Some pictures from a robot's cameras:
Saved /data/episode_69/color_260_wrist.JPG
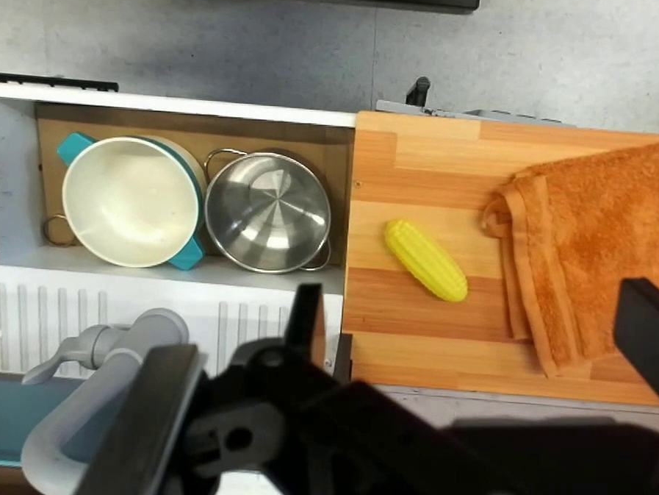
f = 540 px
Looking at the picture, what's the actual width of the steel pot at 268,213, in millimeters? 119 mm
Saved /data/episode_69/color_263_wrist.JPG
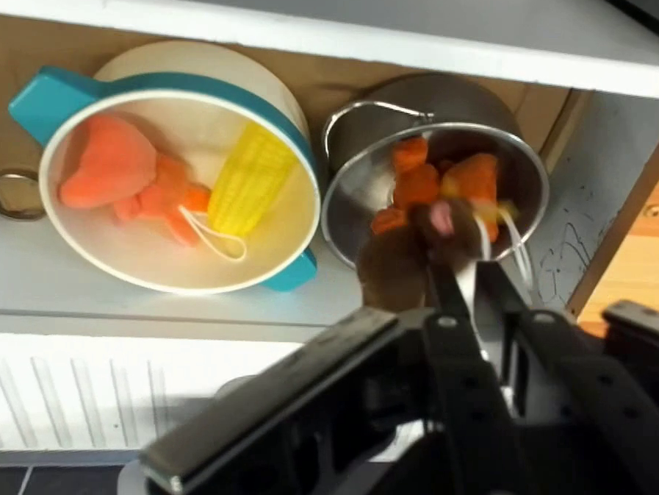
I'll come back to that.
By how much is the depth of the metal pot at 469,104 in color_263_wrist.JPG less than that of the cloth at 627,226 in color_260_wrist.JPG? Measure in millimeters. 185 mm
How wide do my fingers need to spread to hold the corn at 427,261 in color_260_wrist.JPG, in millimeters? 35 mm
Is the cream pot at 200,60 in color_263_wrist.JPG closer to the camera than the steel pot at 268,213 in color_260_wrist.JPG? Yes
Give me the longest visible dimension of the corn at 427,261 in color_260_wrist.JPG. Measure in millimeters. 94 mm
